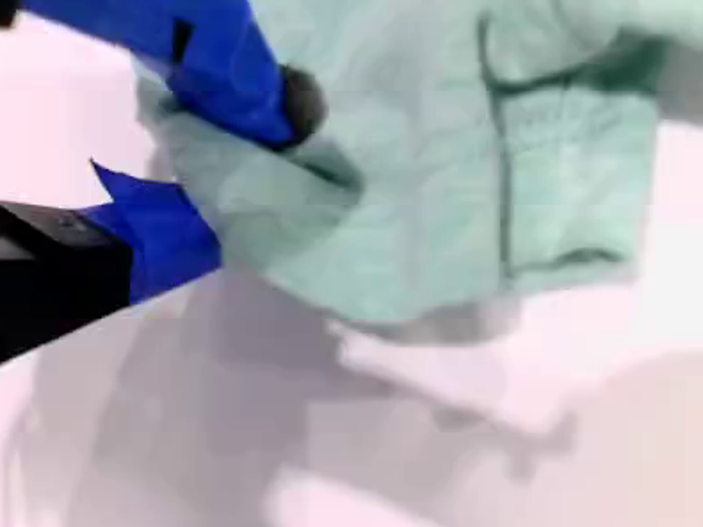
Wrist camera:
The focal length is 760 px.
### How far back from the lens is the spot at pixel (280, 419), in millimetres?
about 112 millimetres

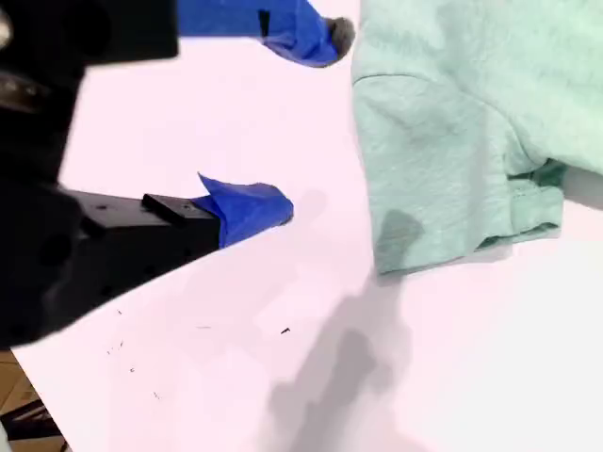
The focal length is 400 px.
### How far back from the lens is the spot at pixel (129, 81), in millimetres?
about 328 millimetres

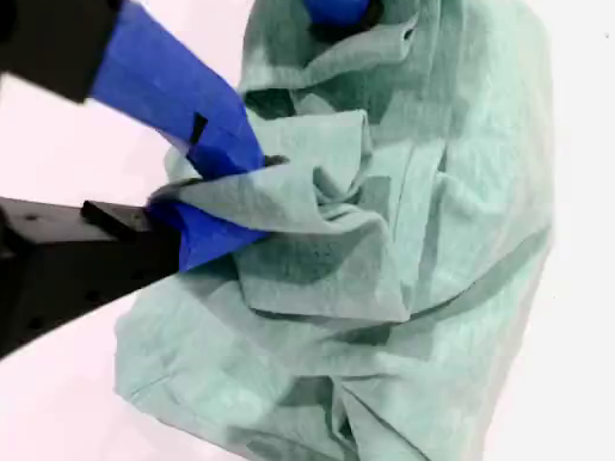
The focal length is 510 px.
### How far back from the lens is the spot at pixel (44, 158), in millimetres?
about 275 millimetres

